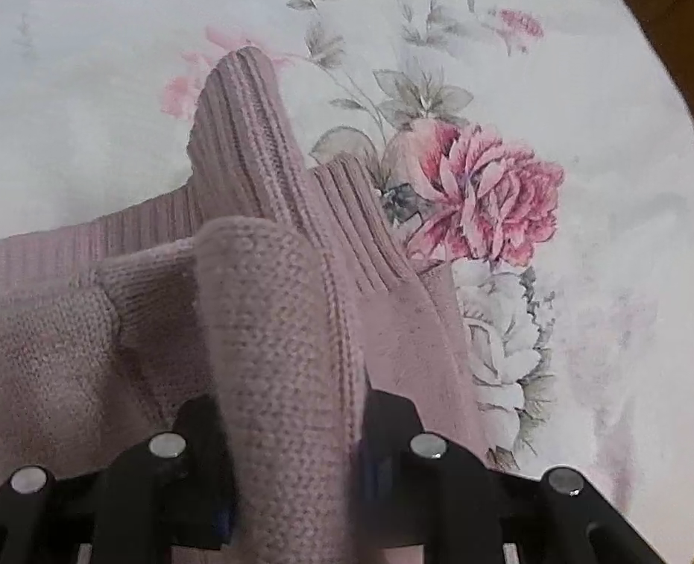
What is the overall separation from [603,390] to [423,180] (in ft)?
0.598

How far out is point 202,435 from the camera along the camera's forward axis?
0.279 ft

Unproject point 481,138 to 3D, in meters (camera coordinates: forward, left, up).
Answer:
(0.266, -0.085, 0.087)

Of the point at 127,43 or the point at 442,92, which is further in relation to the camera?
the point at 442,92

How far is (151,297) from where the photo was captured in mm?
122

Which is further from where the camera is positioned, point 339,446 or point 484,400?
point 484,400

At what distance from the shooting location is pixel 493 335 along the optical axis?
24.1 centimetres

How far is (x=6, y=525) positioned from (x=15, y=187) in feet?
0.633

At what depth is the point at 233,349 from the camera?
87 mm

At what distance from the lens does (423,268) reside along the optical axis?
229 mm

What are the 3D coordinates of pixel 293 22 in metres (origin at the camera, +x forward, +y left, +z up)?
(0.245, 0.030, 0.157)

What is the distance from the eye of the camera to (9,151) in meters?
0.182

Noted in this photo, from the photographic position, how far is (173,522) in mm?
67

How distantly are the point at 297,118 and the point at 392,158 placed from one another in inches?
2.23

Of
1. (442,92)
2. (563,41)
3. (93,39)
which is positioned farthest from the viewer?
(563,41)

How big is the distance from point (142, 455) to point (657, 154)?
444 mm

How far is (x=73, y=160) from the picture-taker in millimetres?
195

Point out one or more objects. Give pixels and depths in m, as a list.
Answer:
- white bedspread (12,74): 0.186 m
